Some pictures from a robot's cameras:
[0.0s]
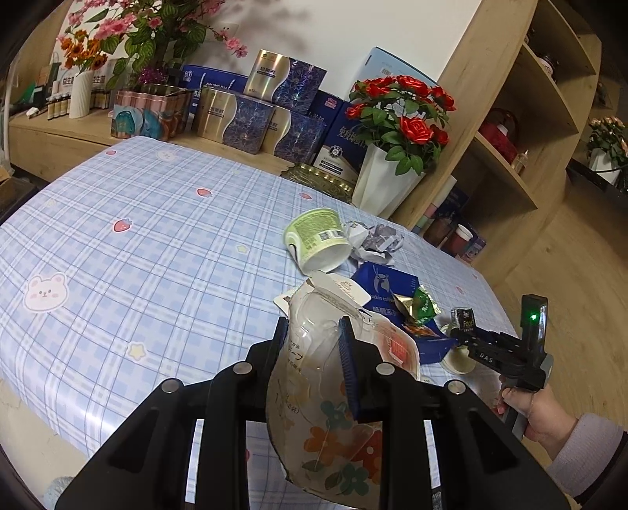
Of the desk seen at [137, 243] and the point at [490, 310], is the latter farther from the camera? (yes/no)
Yes

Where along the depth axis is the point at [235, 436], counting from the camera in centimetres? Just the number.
4.7

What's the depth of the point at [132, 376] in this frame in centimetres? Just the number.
14.1

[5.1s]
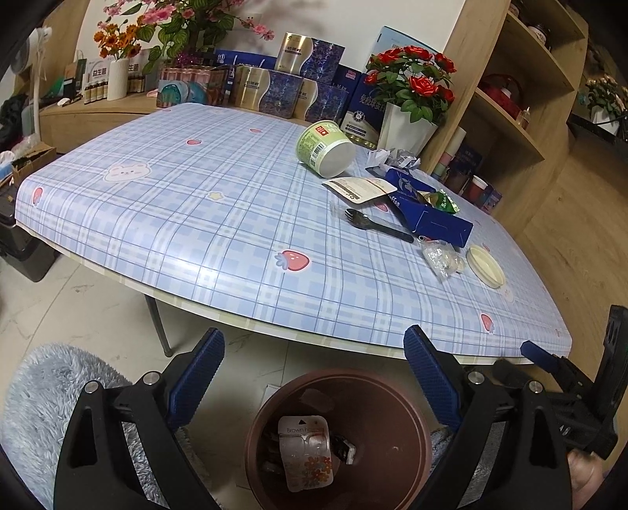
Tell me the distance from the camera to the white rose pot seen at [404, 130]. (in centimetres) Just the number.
60.5

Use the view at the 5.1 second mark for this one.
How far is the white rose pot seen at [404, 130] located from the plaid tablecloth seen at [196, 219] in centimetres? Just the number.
65.4

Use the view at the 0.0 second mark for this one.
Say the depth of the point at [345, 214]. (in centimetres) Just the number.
54.5

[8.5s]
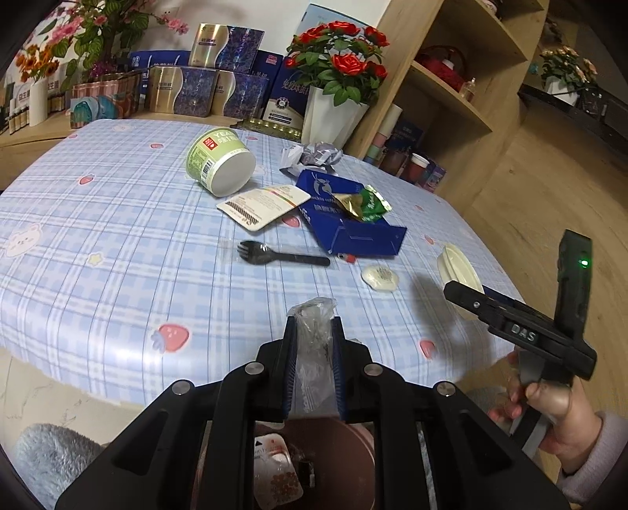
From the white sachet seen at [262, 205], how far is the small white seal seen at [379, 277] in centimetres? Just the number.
16.4

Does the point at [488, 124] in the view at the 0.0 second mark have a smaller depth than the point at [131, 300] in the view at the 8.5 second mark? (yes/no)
No

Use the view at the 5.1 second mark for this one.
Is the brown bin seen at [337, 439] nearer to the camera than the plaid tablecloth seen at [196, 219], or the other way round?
plaid tablecloth

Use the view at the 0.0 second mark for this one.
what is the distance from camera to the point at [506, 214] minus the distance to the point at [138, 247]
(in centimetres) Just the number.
45.6

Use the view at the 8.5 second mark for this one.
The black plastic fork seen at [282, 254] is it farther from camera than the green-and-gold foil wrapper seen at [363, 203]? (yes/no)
No

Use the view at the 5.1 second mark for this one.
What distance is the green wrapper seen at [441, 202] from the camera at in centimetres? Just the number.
36.6

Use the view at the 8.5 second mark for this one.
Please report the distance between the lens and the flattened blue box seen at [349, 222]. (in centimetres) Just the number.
26.3

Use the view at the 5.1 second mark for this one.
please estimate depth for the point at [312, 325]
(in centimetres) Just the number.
19.4

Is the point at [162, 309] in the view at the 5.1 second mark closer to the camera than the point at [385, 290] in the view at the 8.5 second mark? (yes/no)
No

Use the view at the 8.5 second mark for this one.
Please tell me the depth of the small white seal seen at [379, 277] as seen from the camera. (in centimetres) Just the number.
27.5

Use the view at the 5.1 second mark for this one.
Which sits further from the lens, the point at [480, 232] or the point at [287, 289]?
point at [480, 232]

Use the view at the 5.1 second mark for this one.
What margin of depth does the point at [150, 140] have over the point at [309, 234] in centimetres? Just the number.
5.3

